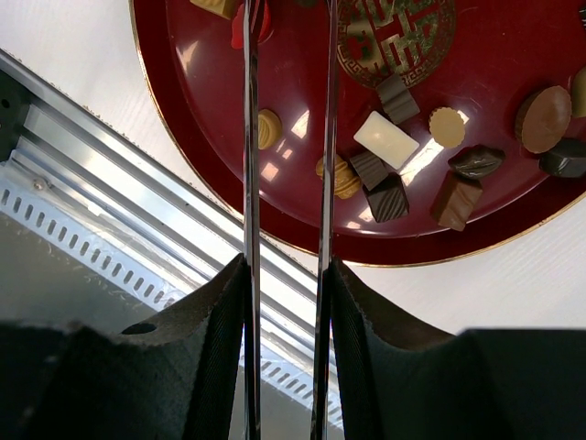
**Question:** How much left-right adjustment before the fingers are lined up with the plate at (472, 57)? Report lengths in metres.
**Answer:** 0.107 meters to the right.

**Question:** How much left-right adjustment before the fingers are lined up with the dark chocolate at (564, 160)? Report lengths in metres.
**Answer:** 0.159 meters to the right.

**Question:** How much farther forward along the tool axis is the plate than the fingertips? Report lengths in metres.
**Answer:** Roughly 0.126 meters.

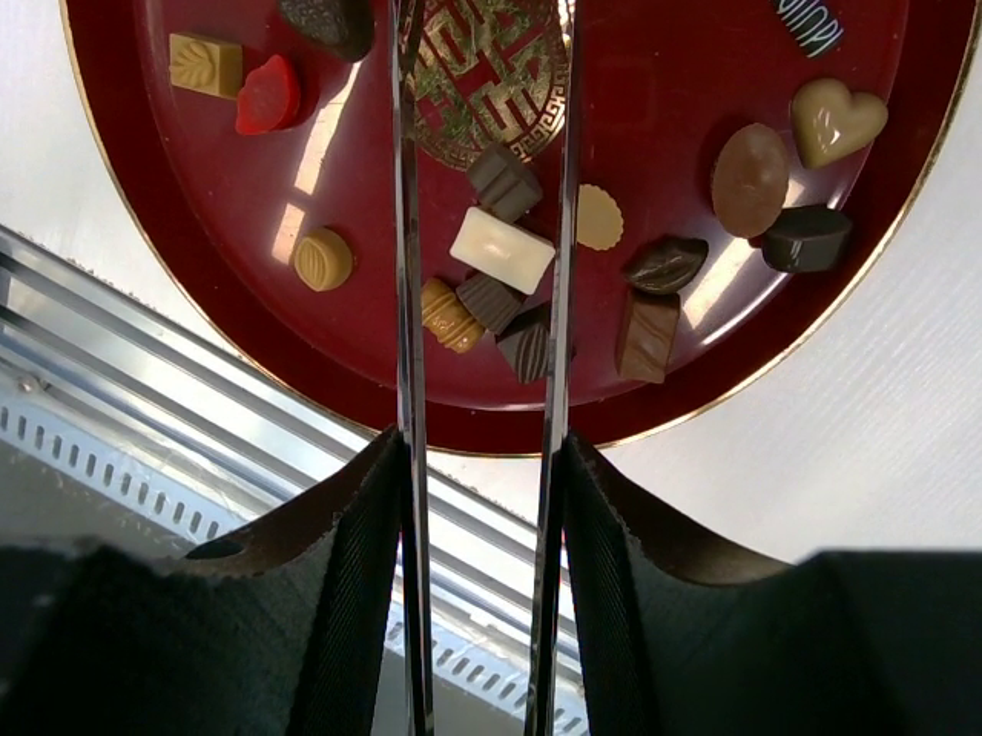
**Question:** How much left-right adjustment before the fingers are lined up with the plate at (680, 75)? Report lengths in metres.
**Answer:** 0.067 meters to the right.

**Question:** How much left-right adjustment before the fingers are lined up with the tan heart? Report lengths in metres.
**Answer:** 0.115 meters to the right.

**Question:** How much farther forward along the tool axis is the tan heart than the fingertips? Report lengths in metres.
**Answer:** Roughly 0.106 meters.

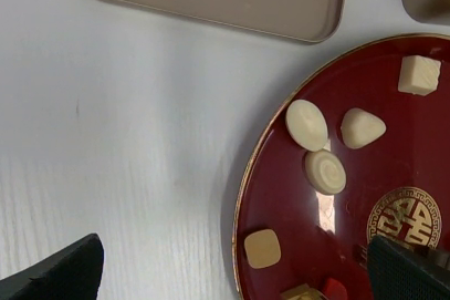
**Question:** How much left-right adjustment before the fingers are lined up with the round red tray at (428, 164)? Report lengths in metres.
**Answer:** 0.156 meters to the right.

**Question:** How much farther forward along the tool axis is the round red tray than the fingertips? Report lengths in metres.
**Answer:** Roughly 0.163 meters.

